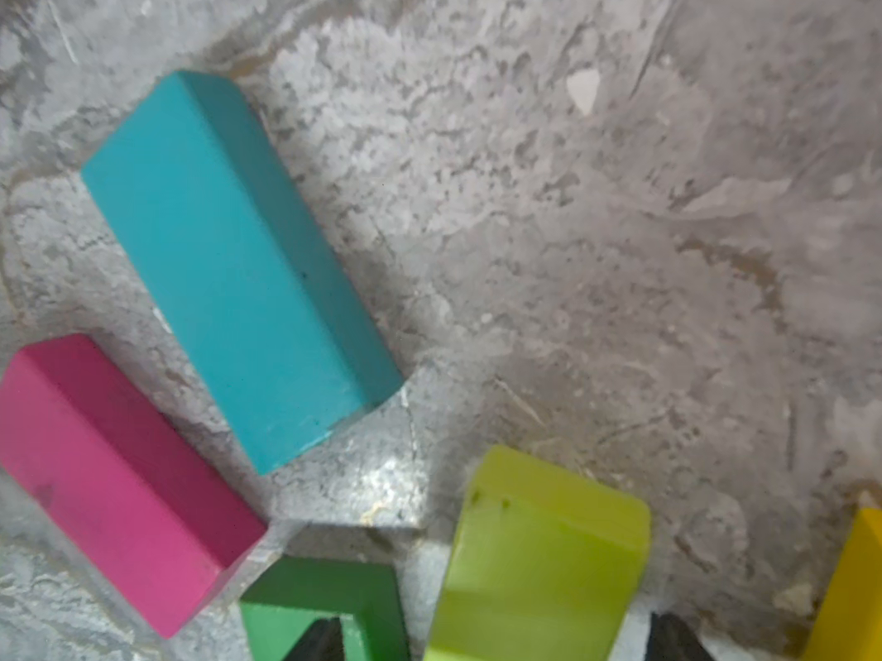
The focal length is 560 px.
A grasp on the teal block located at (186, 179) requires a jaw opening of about 3.1 centimetres.
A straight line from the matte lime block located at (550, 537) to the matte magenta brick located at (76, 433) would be 10.0 centimetres long.
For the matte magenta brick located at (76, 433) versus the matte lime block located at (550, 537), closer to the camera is the matte lime block.
